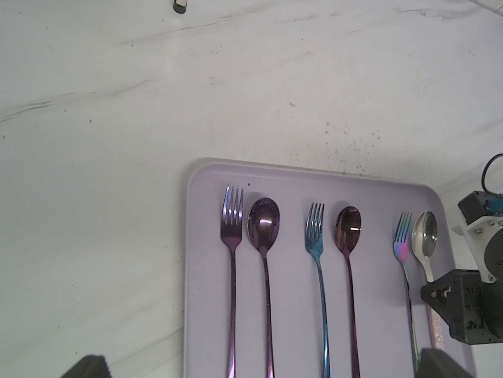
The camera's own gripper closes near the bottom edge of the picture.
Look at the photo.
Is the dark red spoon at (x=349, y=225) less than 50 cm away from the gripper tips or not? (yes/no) yes
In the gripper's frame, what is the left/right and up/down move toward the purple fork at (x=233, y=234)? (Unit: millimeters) The in-plane displacement from the gripper axis to the purple fork at (x=233, y=234) amounts to 10 mm to the left and 110 mm down.
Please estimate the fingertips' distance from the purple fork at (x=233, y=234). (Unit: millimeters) Distance is 243 mm.
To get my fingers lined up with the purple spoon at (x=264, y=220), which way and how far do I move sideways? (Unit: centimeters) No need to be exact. Probably 2 cm to the right.
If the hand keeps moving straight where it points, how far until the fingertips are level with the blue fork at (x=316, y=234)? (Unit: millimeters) 251 mm or so.
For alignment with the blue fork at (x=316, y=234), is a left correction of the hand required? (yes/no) no
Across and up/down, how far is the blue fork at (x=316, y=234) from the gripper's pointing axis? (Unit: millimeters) To center the blue fork at (x=316, y=234) on the tool axis, the gripper moves 87 mm to the right and 135 mm down.
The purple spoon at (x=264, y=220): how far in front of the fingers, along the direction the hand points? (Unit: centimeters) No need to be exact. The purple spoon at (x=264, y=220): 23 cm.
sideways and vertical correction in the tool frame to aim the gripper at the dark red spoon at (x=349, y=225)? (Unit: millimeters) Go 128 mm to the right and 128 mm down.
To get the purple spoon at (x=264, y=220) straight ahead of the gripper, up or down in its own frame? In gripper coordinates, pointing straight at the purple spoon at (x=264, y=220) requires the gripper to move down.
